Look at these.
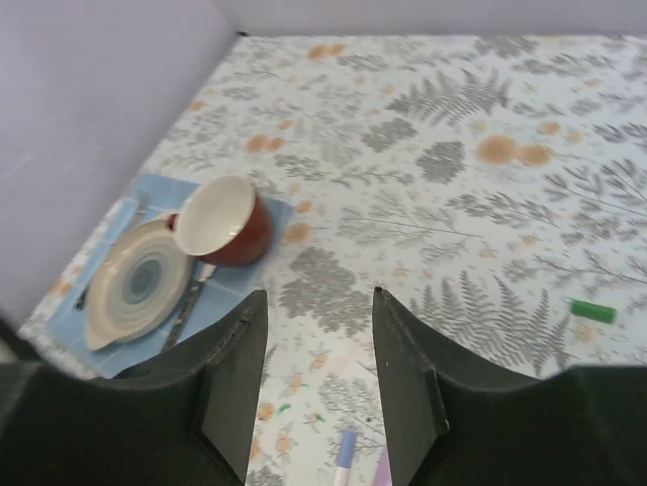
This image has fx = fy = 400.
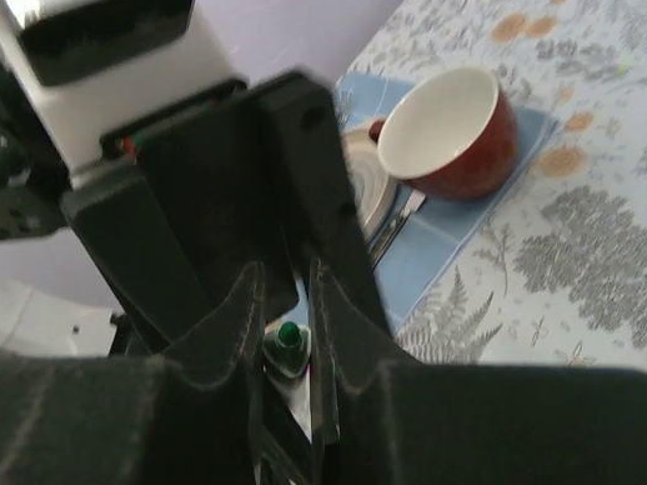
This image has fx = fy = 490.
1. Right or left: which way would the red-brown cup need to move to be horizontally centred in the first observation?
right
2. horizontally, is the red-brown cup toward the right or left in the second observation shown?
right
